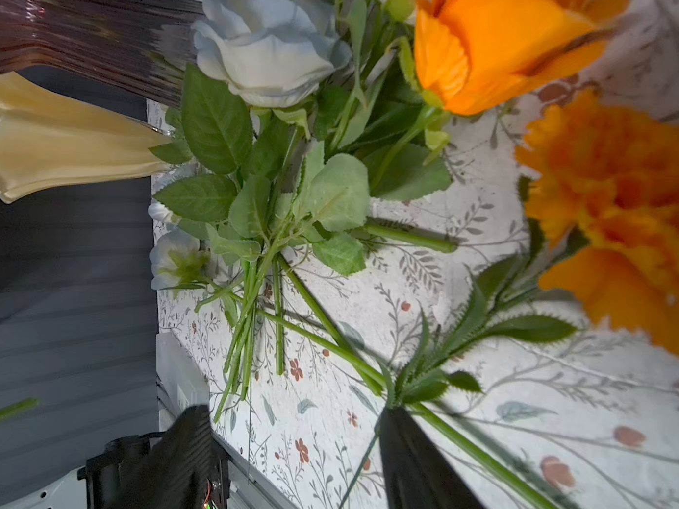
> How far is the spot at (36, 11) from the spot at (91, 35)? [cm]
roughly 3.5 cm
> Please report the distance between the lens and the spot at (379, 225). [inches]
roughly 8.1 in
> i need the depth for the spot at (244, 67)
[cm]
roughly 16.0 cm
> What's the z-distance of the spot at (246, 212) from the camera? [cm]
roughly 22.1 cm
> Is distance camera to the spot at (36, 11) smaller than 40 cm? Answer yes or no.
yes
